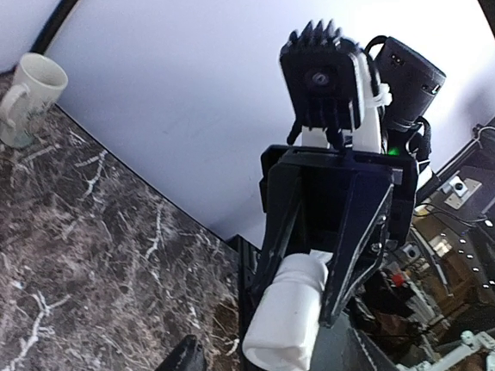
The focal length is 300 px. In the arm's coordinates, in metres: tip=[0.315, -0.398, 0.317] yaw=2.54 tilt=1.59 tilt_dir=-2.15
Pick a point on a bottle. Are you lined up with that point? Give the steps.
Bottle: pixel (281, 333)
Where the gripper would land if it went straight down: (263, 353)
Offset right in the image ≈ 0.004 m
Offset up in the image ≈ 0.009 m
Image right, in the arm's axes = (cos(yaw), sin(yaw)) = (cos(2.54), sin(2.54)) = (-0.824, 0.566)
Image up, in the arm's axes = (-sin(yaw), cos(yaw)) = (-0.566, -0.824)
Move = offset right × image right + offset up × image up = 0.004 × (-0.824, 0.566) + 0.009 × (-0.566, -0.824) = (-0.008, -0.005) m
New position = tip + move = (0.315, -0.398) + (-0.008, -0.005) = (0.307, -0.403) m
Distance to move = √((-0.008)² + (-0.005)²) = 0.009 m
Lined up (within 0.02 m)? 0.009 < 0.02, so yes
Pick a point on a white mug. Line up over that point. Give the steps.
White mug: pixel (39, 83)
Where the gripper would land if it went straight down: (263, 353)
Offset right in the image ≈ -0.312 m
Offset up in the image ≈ 0.283 m
Image right, in the arm's axes = (cos(yaw), sin(yaw)) = (cos(2.54), sin(2.54)) = (-0.824, 0.566)
Image up, in the arm's axes = (-sin(yaw), cos(yaw)) = (-0.566, -0.824)
Move = offset right × image right + offset up × image up = -0.312 × (-0.824, 0.566) + 0.283 × (-0.566, -0.824) = (0.097, -0.410) m
New position = tip + move = (0.315, -0.398) + (0.097, -0.410) = (0.412, -0.808) m
Distance to move = √(0.097² + (-0.410)²) = 0.421 m
Lined up before moving (within 0.02 m)? 0.421 ≥ 0.02, so no
